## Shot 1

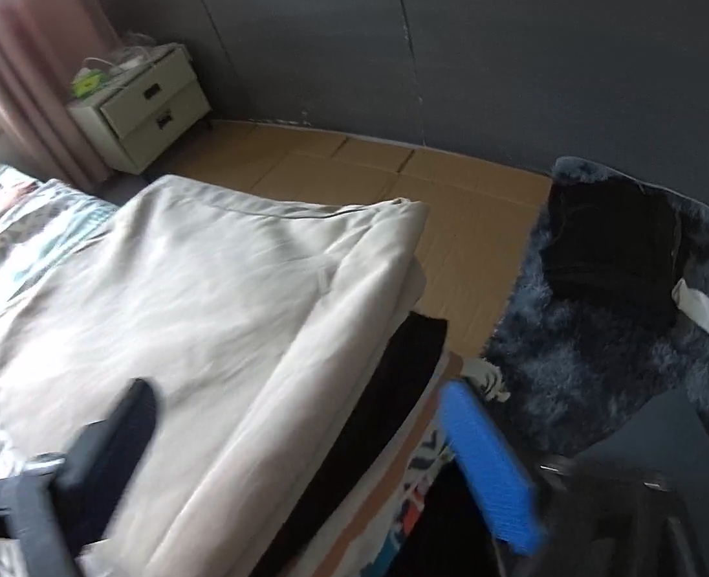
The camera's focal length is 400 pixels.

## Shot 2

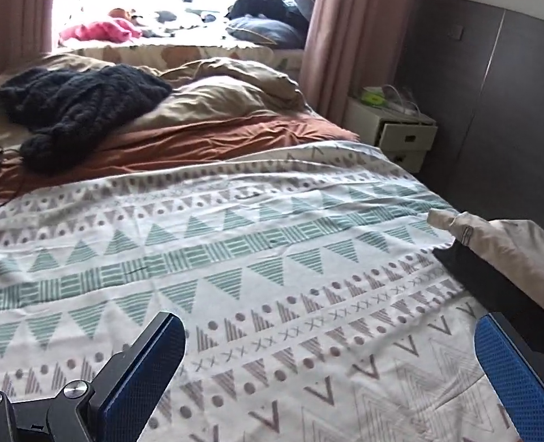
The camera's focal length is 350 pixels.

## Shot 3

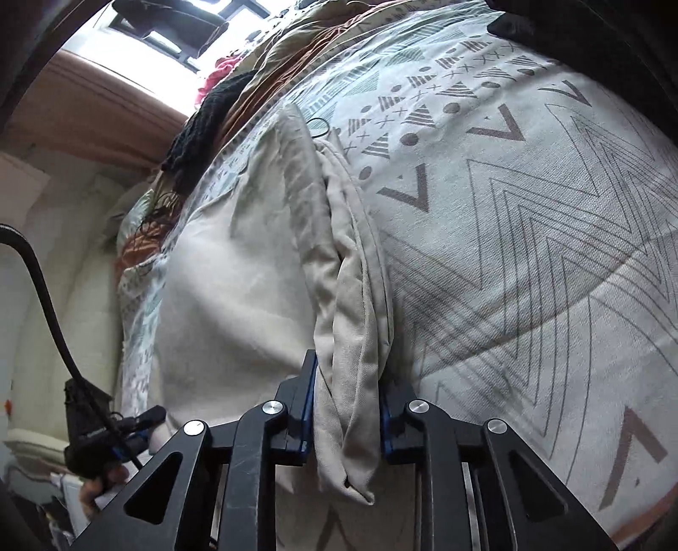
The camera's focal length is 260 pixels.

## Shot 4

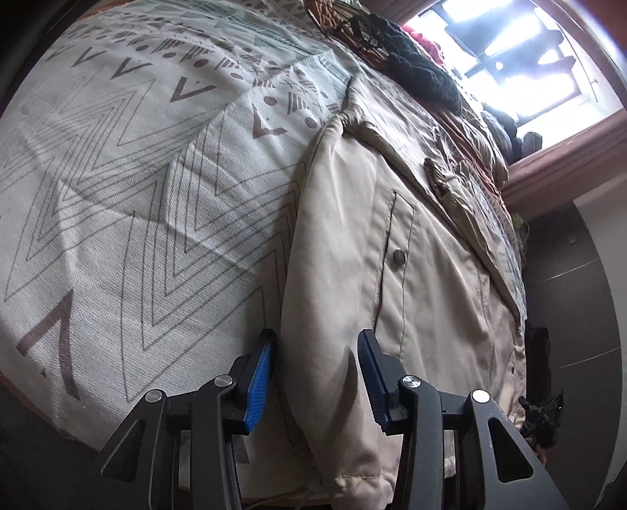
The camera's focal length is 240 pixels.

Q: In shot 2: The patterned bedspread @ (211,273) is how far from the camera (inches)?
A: 23.0
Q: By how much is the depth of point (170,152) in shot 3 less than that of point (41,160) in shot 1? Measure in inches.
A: 7.4
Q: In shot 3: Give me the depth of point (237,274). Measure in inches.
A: 7.4
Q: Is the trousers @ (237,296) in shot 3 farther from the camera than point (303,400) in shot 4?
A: yes
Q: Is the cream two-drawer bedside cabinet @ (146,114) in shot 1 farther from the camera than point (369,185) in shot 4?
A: yes
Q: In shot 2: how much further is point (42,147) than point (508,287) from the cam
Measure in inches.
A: 9.1
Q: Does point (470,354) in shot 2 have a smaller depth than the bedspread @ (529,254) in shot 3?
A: no
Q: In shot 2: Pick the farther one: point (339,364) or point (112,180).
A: point (112,180)
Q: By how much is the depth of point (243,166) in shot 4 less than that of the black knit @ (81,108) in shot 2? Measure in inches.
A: 26.6
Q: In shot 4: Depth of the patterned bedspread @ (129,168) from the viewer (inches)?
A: 3.8
